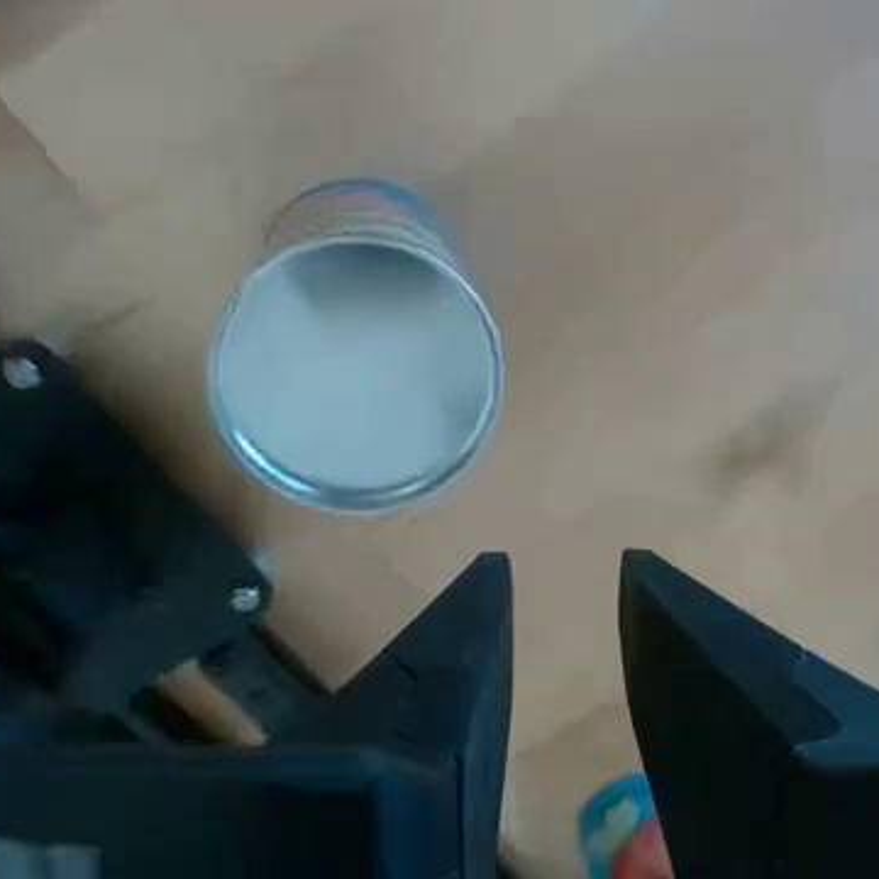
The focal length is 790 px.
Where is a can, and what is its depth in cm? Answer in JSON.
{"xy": [355, 374], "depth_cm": 18.4}
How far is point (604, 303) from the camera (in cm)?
28.9
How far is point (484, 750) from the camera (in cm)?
7.0
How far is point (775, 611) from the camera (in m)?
0.365
